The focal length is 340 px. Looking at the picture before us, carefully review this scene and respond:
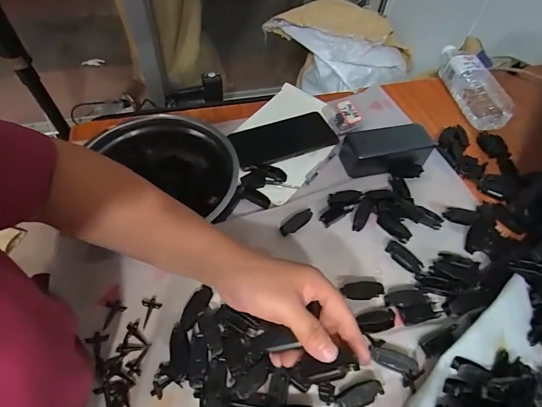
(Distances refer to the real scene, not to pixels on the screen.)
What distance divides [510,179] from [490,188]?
0.029 meters

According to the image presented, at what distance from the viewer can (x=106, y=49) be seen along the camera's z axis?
166.5cm

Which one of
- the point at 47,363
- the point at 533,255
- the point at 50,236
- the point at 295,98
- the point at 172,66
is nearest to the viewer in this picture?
the point at 47,363

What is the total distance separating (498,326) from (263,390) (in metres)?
0.251

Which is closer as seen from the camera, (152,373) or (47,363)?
(47,363)

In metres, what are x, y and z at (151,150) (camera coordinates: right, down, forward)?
(-0.171, -0.077, 0.485)

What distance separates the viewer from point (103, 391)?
340mm

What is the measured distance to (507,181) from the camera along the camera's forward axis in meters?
0.482

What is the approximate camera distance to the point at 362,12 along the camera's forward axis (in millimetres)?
998

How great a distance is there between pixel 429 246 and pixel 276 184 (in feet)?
0.716

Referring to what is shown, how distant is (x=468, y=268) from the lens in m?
0.418

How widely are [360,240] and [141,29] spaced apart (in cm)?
110.9

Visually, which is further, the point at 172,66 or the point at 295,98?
the point at 172,66

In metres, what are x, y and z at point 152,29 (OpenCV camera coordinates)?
(-0.407, -0.607, 1.137)

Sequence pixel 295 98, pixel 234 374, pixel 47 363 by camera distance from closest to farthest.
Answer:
pixel 47 363
pixel 234 374
pixel 295 98

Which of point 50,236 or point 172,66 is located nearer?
point 50,236

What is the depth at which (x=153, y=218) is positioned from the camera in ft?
0.961

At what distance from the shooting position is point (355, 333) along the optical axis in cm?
27.8

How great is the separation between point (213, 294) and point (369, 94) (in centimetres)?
42.4

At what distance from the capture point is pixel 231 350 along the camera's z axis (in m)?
0.360

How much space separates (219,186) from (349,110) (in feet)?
0.783

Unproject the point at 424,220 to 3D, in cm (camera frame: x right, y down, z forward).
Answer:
(20.8, 2.2, 45.6)

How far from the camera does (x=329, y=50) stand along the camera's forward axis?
1023mm
